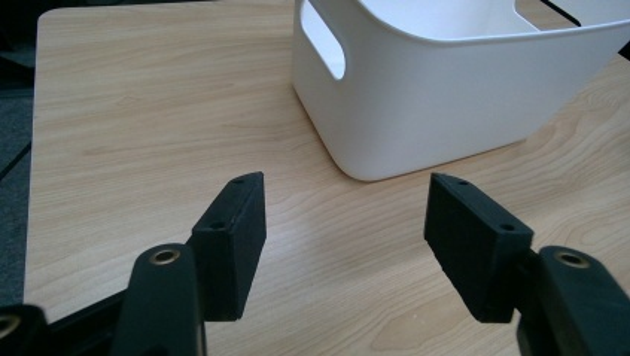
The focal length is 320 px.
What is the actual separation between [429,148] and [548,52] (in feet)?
0.333

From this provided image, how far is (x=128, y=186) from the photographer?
0.256 m

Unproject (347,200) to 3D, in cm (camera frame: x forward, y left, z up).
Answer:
(28.1, -2.9, -1.9)

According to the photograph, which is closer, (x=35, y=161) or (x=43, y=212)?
(x=43, y=212)

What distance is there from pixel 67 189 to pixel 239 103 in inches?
6.47

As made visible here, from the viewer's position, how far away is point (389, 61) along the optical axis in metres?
0.185

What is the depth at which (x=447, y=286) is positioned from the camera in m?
0.249

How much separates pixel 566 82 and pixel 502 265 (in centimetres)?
27.3

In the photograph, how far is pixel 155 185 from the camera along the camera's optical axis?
0.855ft

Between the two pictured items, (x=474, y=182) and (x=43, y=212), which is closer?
(x=43, y=212)

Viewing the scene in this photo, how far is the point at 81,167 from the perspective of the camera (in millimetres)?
259

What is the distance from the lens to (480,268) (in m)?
0.076

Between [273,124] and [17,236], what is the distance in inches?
34.79

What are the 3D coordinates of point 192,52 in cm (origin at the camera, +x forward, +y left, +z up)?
(36.6, 13.9, 14.3)

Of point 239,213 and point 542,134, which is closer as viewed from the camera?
point 239,213

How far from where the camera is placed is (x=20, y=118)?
3.313ft

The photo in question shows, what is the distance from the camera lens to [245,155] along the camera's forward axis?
0.292 metres

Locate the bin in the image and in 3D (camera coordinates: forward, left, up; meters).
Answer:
(447,82), at (0.201, -0.083, 0.060)
